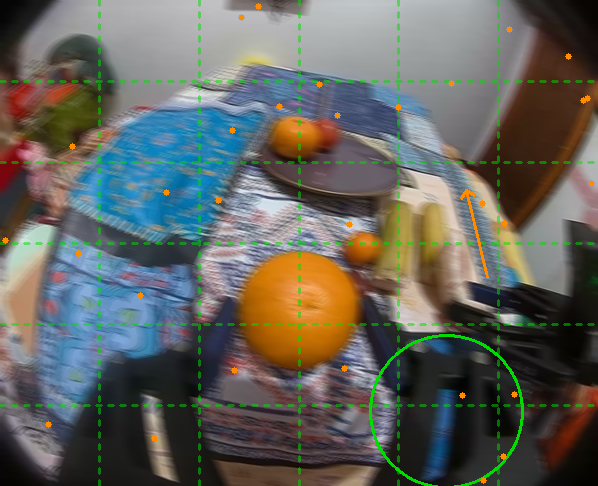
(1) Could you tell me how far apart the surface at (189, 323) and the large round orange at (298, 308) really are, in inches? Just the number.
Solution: 4
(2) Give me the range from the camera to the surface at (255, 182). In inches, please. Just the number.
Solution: 10
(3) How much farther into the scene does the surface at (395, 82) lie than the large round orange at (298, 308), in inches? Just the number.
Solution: 42
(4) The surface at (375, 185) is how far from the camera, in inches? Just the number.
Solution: 11
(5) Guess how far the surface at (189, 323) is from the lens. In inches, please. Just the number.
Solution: 6
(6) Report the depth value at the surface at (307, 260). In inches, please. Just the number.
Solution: 4
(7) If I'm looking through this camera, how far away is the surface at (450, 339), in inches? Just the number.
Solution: 7
